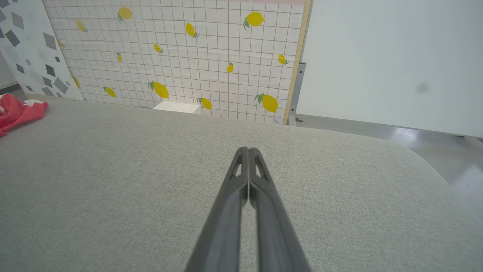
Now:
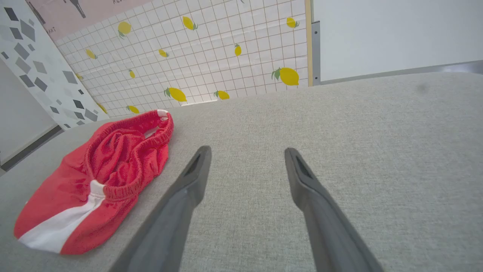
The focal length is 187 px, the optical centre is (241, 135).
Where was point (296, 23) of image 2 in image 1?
[286, 61]
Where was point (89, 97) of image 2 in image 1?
[65, 67]
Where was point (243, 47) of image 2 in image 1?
[235, 66]
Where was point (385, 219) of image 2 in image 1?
[309, 247]
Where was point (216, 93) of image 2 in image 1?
[199, 99]
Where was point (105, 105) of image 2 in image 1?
[80, 79]
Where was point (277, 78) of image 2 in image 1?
[259, 101]
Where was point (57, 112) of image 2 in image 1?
[22, 71]
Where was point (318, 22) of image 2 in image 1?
[305, 63]
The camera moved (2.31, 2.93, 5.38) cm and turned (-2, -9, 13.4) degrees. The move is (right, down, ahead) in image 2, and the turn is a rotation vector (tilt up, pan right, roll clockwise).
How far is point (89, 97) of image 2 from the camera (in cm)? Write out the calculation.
Match in image 1: (65, 67)
Lens distortion: too large to triangulate
Depth by eye ≈ 111.2 cm
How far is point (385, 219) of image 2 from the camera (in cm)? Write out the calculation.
Match in image 1: (309, 247)
Lens distortion: small
With the camera's turn undone = (309, 247) rotated by (2, 9, -13.4) degrees = (368, 224)
Shift in x = 368 - 385 = -17 px
Pixels from centre = 368 - 241 = 127 px
Depth = (focal length × move right - pixels from centre × move ahead) / shift = (187 × 2.31 - 127 × 5.38) / (-17) = (431.97 - 683.26) / (-17) = -251.29 / (-17) = 14.8 cm
